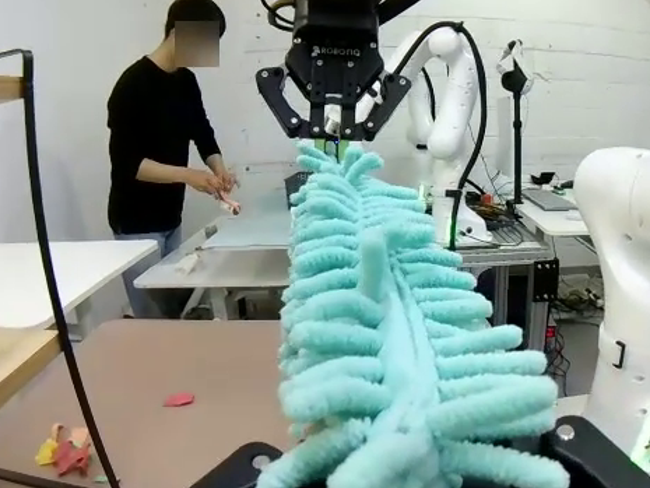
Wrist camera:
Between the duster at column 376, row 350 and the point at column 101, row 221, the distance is 258.1 cm.
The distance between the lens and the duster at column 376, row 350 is 10.4 cm.
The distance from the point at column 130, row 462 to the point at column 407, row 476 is 43.7 cm.
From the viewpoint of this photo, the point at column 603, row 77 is 297.4 cm away.
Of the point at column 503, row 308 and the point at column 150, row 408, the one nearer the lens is the point at column 150, row 408.
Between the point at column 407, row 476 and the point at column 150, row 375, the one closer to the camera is the point at column 407, row 476.
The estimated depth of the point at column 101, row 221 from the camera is 240.8 cm.
